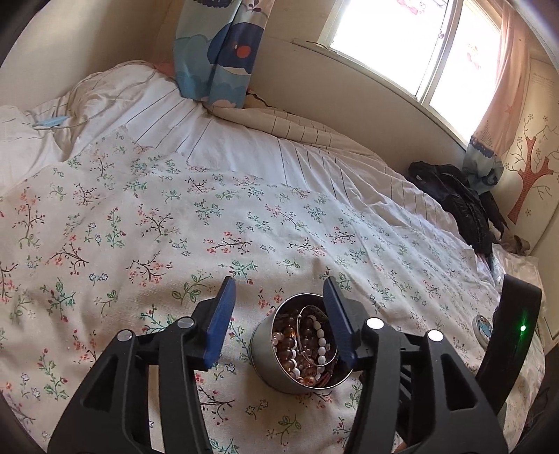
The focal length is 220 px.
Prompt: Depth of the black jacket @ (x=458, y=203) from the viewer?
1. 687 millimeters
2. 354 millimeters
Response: 1. 687 millimeters

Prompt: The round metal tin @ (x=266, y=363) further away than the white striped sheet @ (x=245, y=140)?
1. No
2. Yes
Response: 1. No

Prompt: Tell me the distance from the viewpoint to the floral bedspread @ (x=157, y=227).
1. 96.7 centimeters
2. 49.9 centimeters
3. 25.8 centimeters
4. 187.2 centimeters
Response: 3. 25.8 centimeters

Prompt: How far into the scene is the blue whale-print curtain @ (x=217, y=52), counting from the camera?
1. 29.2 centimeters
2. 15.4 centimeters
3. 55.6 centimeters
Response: 3. 55.6 centimeters

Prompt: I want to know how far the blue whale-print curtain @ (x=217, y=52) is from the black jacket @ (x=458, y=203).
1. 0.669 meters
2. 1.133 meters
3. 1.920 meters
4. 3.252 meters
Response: 2. 1.133 meters

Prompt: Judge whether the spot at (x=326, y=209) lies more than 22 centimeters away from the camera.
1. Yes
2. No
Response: 1. Yes

